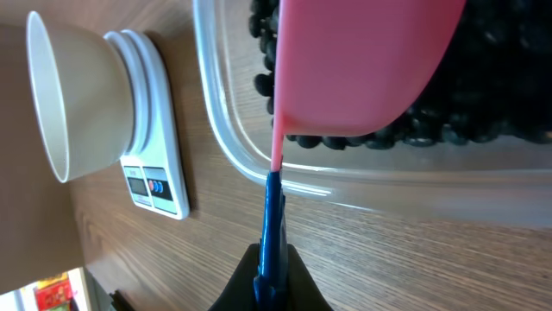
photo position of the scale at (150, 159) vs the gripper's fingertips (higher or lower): higher
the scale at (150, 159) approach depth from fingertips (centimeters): 21.4
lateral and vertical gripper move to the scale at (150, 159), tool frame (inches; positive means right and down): -5.6, 2.6
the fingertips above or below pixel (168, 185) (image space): below
